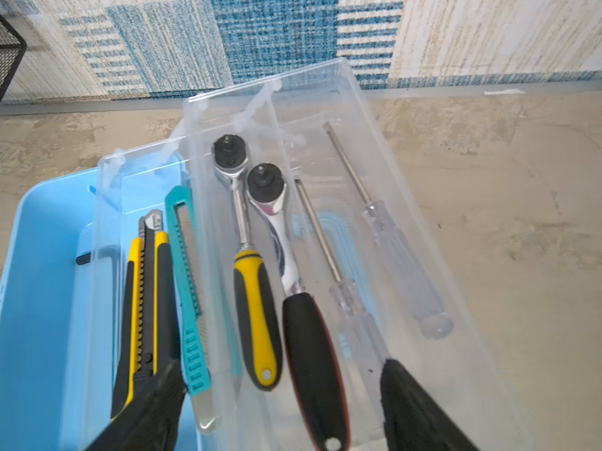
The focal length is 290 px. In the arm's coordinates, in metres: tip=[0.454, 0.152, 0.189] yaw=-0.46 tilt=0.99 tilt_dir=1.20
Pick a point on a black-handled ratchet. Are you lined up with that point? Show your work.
Black-handled ratchet: pixel (313, 363)
Where the gripper would land if it went straight down: (292, 384)
Offset right in the picture: about 0.010 m
Offset up in the picture: about 0.008 m
Picture right, in the arm's axes = (cos(yaw), sin(yaw)) = (cos(-0.46), sin(-0.46)) = (0.896, -0.444)
Picture up, in the arm's axes = (-sin(yaw), cos(yaw)) = (0.444, 0.896)
Move = offset right * picture right + offset up * picture up = 0.010 * (0.896, -0.444) + 0.008 * (0.444, 0.896) = (0.013, 0.003) m
Goal = tip + move = (0.454, 0.152) + (0.013, 0.003) = (0.467, 0.155) m
Distance to move = sqrt(0.013^2 + 0.003^2) = 0.013 m
Lined up (within 0.02 m)? 0.013 < 0.02, so yes
